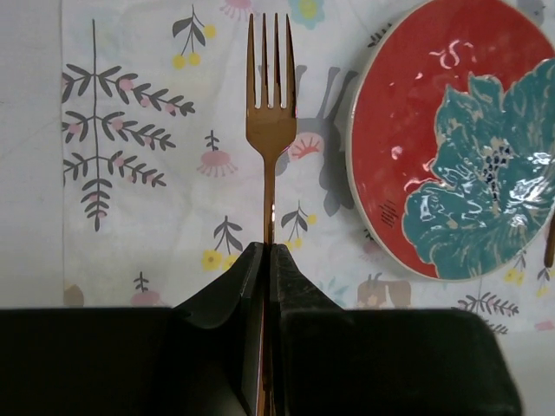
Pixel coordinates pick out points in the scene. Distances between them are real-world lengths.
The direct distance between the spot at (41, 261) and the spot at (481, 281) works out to 33.8 cm.
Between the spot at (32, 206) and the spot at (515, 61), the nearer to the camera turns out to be the spot at (32, 206).
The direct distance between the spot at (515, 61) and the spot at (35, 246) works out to 36.6 cm.
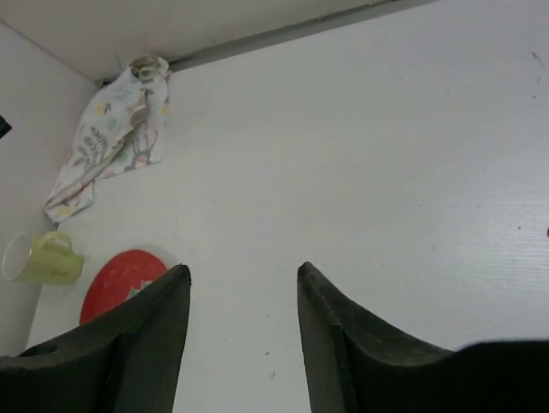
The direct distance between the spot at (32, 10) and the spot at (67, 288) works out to 51.6 cm.
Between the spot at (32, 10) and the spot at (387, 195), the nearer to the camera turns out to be the spot at (387, 195).
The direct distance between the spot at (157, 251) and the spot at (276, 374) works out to 28.4 cm.
